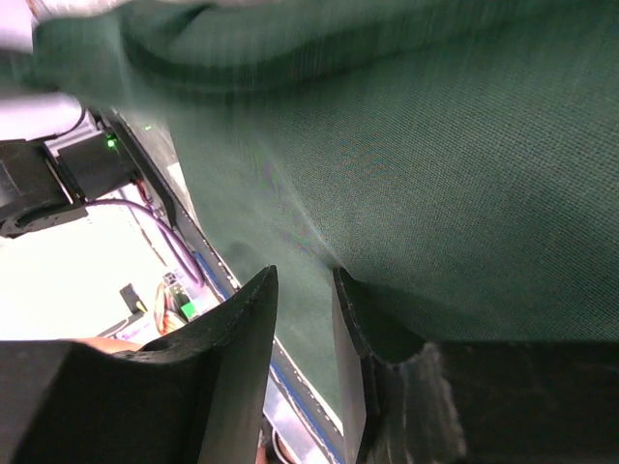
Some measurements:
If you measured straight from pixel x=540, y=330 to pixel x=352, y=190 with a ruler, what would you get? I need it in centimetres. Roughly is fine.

6 centimetres.

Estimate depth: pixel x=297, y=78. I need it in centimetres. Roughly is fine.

10 centimetres.

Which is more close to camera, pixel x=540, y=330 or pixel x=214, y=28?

Pixel x=540, y=330.

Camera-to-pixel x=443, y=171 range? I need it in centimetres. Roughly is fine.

8 centimetres.

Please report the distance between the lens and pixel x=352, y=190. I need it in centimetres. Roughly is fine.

11 centimetres.

